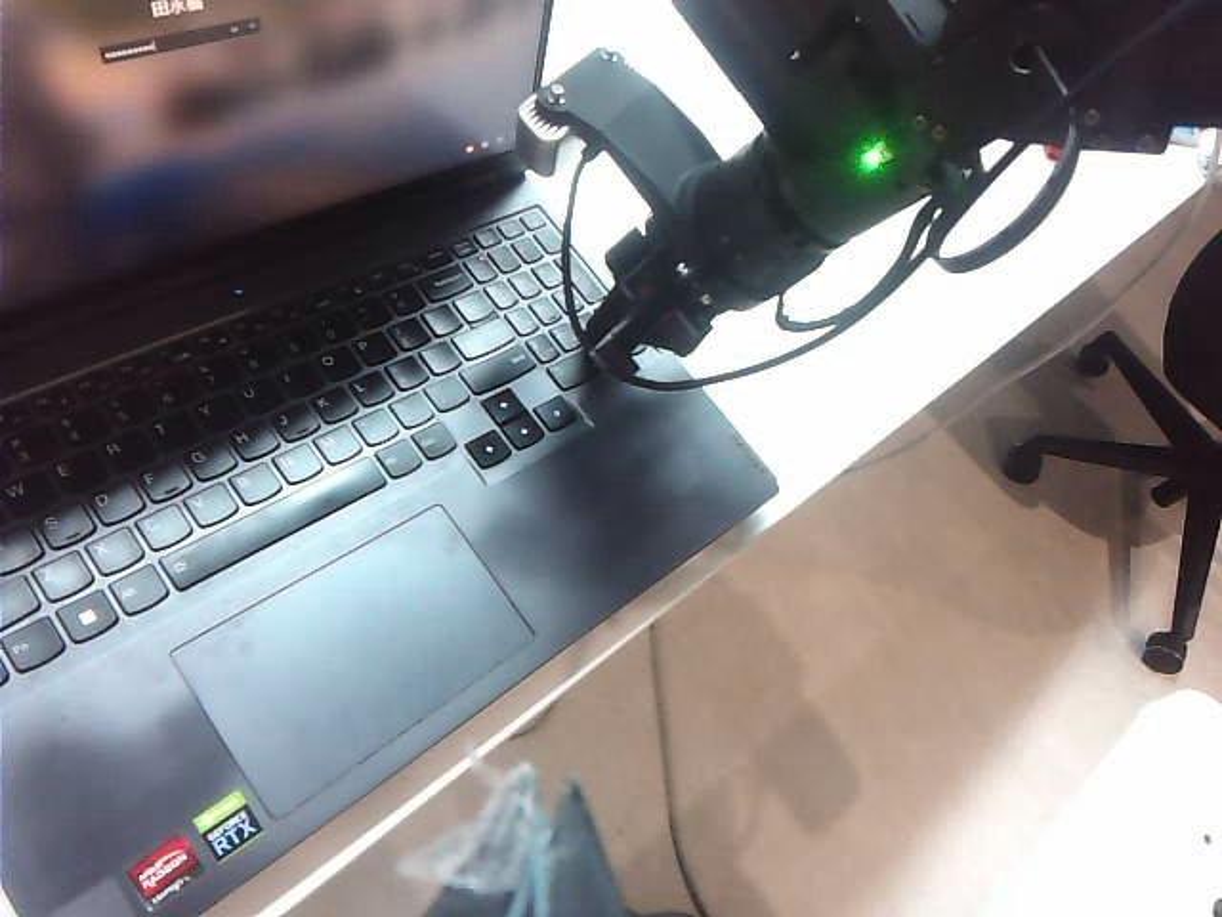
Query: camera frame is x right, y down, z forward. where is the trackpad, in centimetres?
Result: (-12.4, 8.6, 34.1)
Query: Taking the camera as the origin, where is the laptop? Express it as x, y, z in centimetres along x right, y down, z forward.
Result: (-13.2, 0.8, 38.1)
